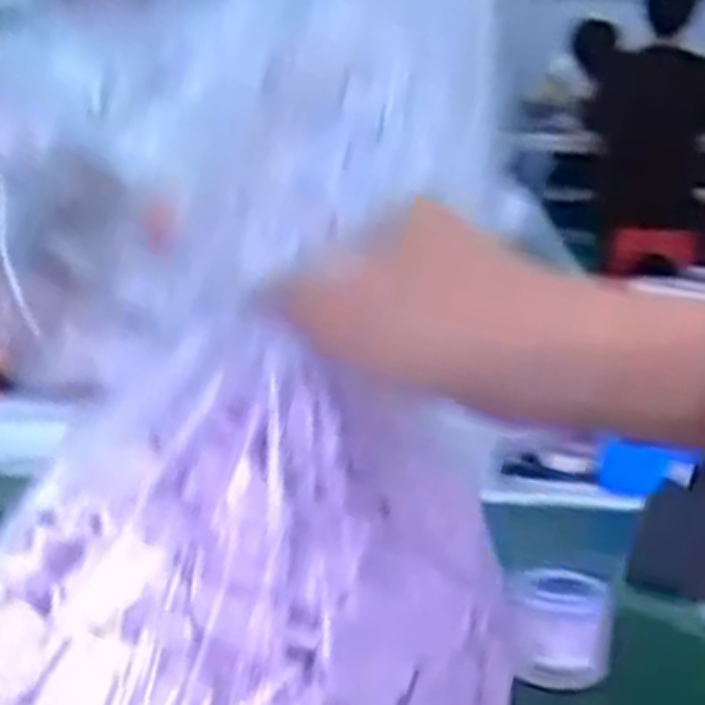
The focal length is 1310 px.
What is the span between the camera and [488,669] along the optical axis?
441mm

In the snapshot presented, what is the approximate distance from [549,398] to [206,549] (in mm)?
107

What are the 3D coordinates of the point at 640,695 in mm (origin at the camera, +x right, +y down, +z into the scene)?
(166, 198, 755)

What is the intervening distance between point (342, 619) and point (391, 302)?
93mm

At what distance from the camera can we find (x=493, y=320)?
0.360 meters

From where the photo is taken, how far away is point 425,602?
0.420 m

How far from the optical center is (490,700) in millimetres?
439

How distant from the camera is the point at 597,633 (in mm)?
733

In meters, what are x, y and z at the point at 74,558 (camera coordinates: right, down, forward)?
(-0.079, 0.059, 0.366)

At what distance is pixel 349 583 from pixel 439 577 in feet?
0.199

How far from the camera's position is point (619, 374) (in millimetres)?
369

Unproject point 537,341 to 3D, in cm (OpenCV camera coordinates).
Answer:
(5.0, -0.3, 36.3)

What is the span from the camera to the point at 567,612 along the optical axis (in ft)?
2.463

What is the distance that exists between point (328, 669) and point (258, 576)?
0.115ft

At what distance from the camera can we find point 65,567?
36.7cm

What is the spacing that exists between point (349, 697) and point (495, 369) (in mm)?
104

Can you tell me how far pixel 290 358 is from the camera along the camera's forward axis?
0.383m
